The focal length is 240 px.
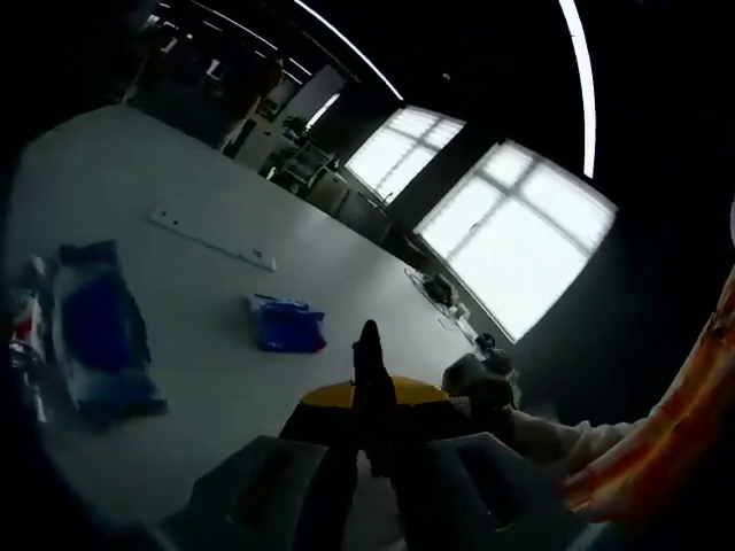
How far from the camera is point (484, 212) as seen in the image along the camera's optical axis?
2.463 m

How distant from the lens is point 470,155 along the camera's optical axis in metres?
2.704

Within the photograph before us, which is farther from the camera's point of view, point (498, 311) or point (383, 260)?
point (498, 311)

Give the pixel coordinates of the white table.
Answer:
(138, 172)

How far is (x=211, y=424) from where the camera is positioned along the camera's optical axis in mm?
171

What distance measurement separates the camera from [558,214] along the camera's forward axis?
1.890 metres

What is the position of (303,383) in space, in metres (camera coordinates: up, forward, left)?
(-0.162, 0.317, 0.103)

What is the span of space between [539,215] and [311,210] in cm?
224.8

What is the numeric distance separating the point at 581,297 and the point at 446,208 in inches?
73.48

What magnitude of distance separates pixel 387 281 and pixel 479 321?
1.523 meters

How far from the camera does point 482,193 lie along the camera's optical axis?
8.314ft

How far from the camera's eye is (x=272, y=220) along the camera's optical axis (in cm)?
65.0

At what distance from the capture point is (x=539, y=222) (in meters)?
2.025

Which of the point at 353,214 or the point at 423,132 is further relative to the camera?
the point at 423,132

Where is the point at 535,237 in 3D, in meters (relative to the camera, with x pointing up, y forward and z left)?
(0.359, 2.021, -1.614)

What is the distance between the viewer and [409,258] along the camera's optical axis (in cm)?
254.4

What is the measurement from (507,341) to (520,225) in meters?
1.184

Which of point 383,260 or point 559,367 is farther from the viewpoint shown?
point 559,367
